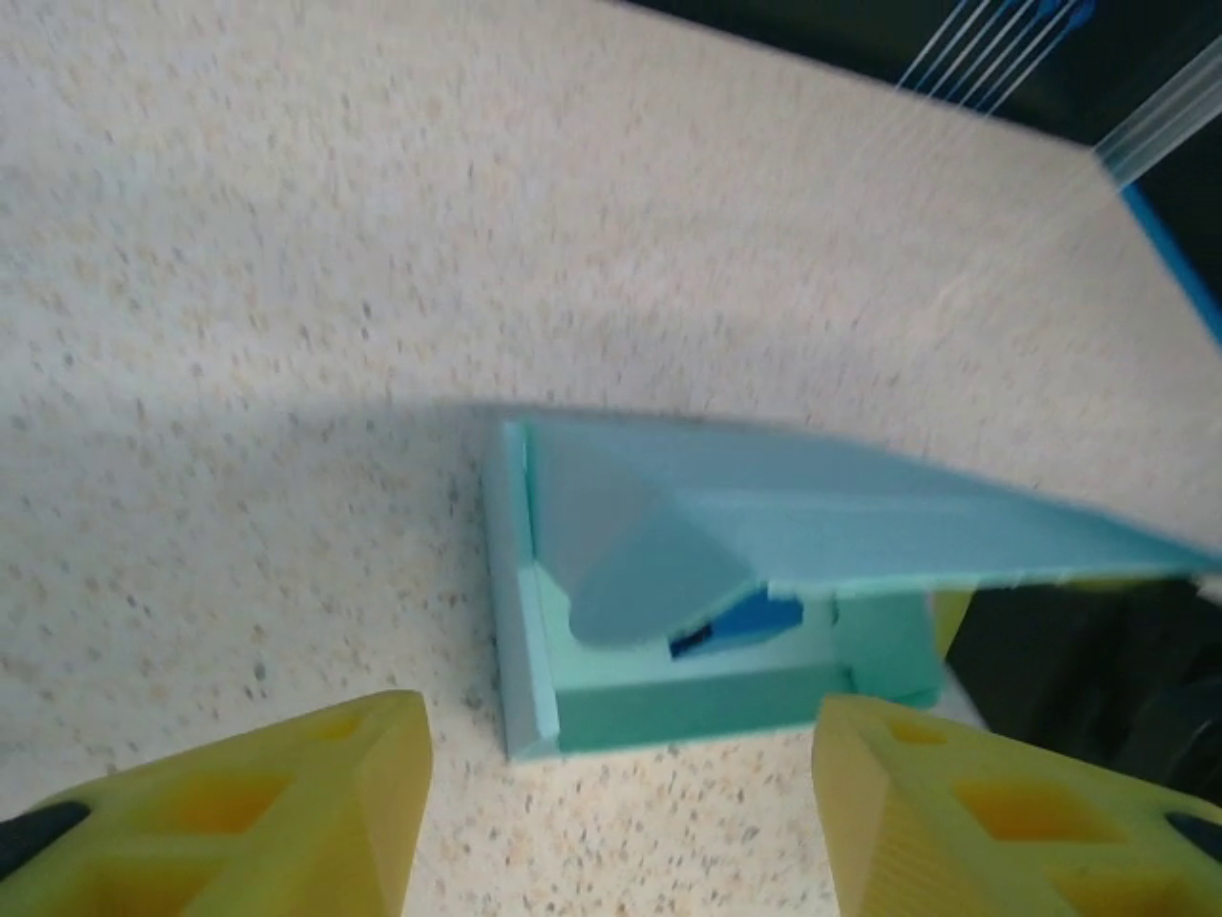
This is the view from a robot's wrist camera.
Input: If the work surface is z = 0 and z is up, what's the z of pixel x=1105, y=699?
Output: approximately 109 millimetres
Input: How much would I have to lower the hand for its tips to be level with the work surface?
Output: approximately 153 millimetres
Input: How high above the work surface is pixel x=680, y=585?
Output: approximately 123 millimetres
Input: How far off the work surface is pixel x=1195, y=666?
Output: approximately 132 millimetres
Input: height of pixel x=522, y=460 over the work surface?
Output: approximately 44 millimetres
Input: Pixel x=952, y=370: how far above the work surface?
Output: approximately 0 millimetres
